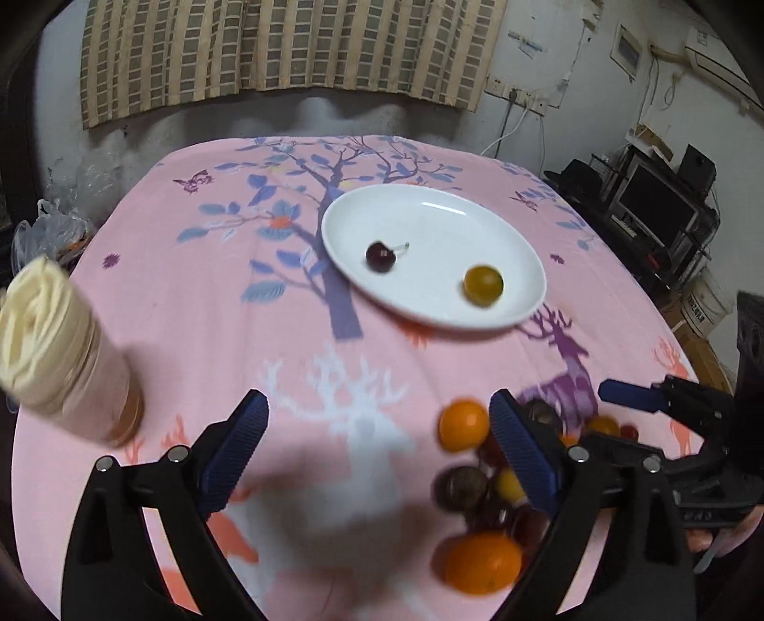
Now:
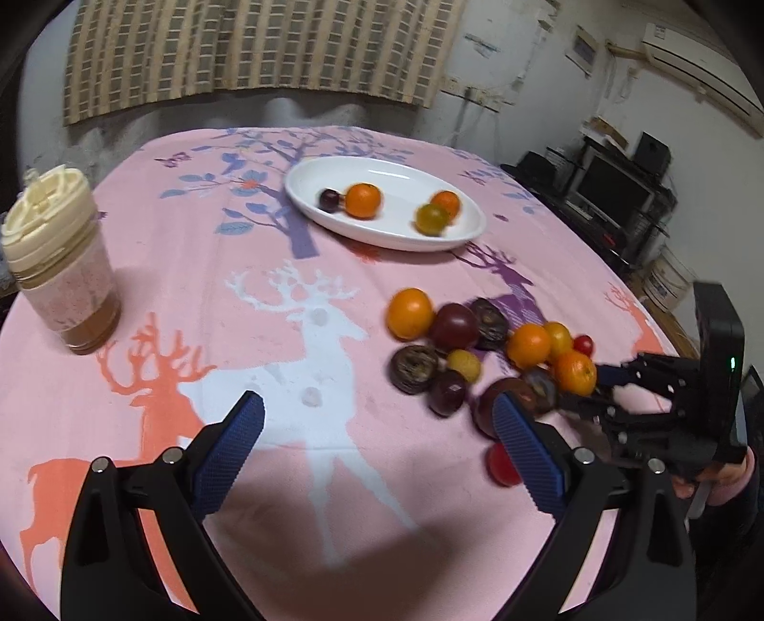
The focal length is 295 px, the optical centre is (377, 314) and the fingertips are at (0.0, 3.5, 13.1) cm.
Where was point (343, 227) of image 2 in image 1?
[390, 303]
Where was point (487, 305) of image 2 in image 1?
[542, 406]
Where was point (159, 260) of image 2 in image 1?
[180, 334]
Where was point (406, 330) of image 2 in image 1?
[459, 449]
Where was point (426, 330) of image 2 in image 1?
[478, 446]
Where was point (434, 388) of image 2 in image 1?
[481, 517]
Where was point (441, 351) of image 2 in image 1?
[491, 471]
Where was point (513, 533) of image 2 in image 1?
out of view
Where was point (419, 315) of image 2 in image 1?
[474, 437]
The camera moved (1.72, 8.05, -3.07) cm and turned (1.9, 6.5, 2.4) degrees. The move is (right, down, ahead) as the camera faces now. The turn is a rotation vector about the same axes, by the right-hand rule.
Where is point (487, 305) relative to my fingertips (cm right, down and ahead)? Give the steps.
Match in image 1: (542, 406)
Lens distortion: too large to triangulate
Depth ≈ 23.6 cm
Right of the camera ≈ 9.2 cm
Down from the camera ≈ -0.8 cm
Offset = (right, down, depth) − fingertips = (9.2, -0.8, 23.6) − (0.0, 3.5, 13.1) = (9.2, -4.3, 10.5) cm
Between the fingers? no
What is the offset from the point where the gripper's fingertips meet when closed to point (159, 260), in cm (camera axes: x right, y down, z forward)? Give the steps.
Match in image 1: (180, 334)
Lens distortion: too large to triangulate
Depth ≈ 20.9 cm
Right of the camera ≈ -19.8 cm
Down from the camera ≈ -4.9 cm
Offset = (right, down, depth) − fingertips = (-19.8, -4.9, 20.9) − (0.0, 3.5, 13.1) = (-19.8, -8.4, 7.8) cm
Between the fingers? no
